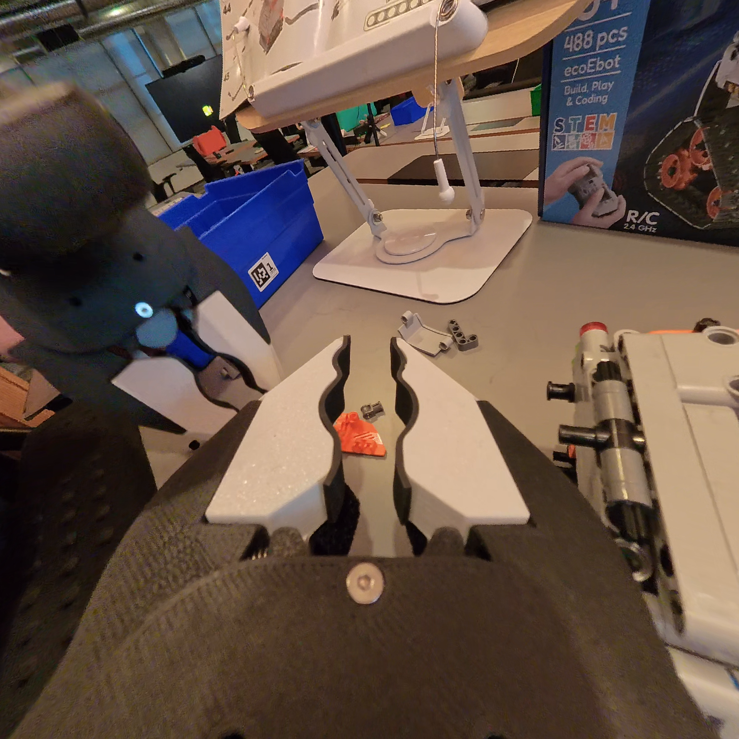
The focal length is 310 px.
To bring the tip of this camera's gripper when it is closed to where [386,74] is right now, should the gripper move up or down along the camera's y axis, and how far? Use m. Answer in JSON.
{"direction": "up", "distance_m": 0.186}

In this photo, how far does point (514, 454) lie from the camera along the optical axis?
0.253ft

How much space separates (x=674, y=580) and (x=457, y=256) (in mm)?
311

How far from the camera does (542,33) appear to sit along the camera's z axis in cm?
16.1

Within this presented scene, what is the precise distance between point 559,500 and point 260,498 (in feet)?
0.210

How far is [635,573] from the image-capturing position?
0.204ft

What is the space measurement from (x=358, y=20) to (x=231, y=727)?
1.082 feet

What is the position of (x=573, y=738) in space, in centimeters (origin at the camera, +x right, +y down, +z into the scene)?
(2.4, 4.3, 3.6)

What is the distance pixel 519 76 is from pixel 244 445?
116.01 inches

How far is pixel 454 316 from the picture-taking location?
10.58 inches

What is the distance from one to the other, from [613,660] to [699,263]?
11.81 inches

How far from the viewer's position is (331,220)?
20.17 inches

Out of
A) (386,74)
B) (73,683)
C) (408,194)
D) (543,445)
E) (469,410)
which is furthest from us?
(408,194)

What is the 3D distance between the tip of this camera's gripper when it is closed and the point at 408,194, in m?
0.421

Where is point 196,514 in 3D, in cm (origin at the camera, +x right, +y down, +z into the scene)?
(-3.5, 2.9, 6.3)

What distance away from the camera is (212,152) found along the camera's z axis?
4.618 meters

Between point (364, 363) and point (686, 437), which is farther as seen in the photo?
point (364, 363)

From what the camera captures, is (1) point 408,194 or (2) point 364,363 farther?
(1) point 408,194

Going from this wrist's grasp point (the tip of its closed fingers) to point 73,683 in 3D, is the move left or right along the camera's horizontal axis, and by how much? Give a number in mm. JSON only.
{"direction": "left", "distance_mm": 41}

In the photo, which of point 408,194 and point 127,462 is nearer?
point 127,462

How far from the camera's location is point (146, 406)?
0.489 ft

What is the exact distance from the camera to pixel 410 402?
98 mm

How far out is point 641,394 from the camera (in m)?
0.076

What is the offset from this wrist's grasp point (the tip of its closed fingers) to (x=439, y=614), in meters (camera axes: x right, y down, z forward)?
(0.010, 0.051, -0.106)

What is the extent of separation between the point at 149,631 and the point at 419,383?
0.267 feet

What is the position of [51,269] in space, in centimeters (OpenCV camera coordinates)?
(-12.6, -4.0, 12.3)

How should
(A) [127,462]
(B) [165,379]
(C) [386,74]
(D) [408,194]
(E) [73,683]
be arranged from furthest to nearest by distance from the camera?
(D) [408,194] > (A) [127,462] > (C) [386,74] > (B) [165,379] > (E) [73,683]
